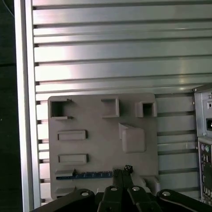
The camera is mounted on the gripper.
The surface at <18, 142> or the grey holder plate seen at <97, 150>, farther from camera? surface at <18, 142>
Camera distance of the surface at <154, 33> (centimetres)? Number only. 36.6
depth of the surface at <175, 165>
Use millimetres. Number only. 356
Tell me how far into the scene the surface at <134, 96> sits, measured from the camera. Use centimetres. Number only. 35.4
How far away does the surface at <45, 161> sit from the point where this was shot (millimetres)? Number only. 357
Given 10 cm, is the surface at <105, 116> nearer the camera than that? nope
